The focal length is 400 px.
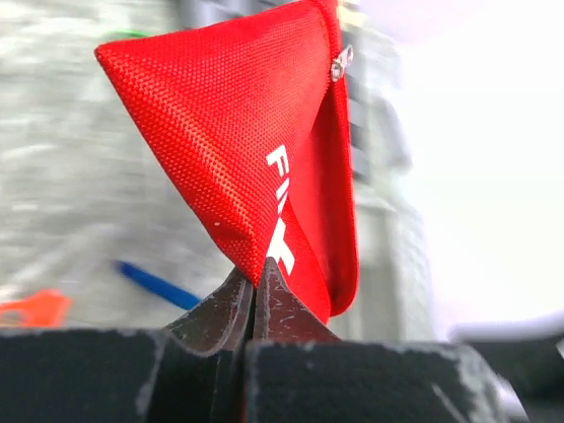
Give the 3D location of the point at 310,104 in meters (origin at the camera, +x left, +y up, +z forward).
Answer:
(-0.011, 0.041, 0.154)

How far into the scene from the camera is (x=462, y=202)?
78.4 cm

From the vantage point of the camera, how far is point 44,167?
0.910 ft

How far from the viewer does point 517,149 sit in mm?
727

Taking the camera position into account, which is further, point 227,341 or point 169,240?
point 169,240

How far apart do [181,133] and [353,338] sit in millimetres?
506

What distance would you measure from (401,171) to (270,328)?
601mm

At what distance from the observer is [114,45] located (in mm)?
91

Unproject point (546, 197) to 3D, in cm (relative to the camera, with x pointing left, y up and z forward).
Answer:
(-46.2, 2.5, 69.4)

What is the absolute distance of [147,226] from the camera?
1.097 ft

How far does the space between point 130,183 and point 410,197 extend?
449 millimetres

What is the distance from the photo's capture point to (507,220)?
2.400ft

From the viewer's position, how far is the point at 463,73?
79.6cm

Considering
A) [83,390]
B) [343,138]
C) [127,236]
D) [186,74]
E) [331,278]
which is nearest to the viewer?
[83,390]

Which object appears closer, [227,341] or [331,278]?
[227,341]

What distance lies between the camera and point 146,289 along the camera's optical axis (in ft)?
1.063

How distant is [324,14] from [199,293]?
0.885ft

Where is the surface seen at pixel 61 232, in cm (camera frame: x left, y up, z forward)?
(15.8, -1.5, 28.1)

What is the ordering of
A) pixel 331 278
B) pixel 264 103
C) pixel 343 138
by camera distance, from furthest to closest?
1. pixel 331 278
2. pixel 343 138
3. pixel 264 103

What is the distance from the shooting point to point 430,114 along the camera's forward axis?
32.81 inches

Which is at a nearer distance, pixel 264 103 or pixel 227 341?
pixel 227 341

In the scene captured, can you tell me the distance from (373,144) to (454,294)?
0.350 meters

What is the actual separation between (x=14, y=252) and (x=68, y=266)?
0.036m
